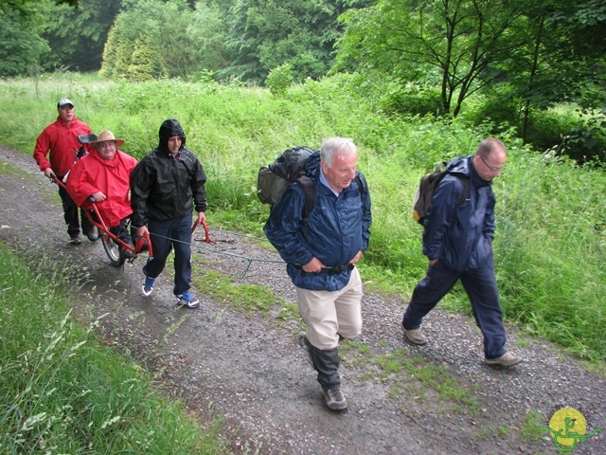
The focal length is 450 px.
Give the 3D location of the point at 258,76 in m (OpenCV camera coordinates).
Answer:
(-4.00, -13.45, 39.72)

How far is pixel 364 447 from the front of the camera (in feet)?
10.2

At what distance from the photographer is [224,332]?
4430 mm

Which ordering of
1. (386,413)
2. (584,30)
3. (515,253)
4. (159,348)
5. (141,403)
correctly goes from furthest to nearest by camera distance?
(584,30) > (515,253) > (159,348) > (386,413) > (141,403)

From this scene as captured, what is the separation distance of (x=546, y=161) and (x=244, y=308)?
19.1 feet

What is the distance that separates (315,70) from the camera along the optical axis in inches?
1403

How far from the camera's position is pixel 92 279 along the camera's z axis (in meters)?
5.38

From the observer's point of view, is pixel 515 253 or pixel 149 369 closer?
pixel 149 369

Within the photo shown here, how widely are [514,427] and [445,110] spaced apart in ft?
36.2

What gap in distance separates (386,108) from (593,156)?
18.7 feet

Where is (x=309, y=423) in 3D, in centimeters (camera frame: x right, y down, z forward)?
(5, 145, 330)

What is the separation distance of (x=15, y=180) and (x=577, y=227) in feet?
33.4

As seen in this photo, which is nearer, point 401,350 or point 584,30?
point 401,350

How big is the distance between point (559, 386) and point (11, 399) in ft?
13.4

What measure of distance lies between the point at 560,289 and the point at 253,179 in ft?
17.0

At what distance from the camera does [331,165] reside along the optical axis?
9.82 ft

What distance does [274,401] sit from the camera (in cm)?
351

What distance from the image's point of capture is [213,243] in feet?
22.1

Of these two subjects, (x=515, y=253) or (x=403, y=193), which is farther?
(x=403, y=193)

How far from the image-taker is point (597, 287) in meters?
4.76

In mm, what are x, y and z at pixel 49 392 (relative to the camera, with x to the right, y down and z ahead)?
(-1401, 914, 2467)

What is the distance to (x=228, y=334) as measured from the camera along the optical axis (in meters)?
4.40

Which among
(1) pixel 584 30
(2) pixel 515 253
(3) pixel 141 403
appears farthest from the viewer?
(1) pixel 584 30
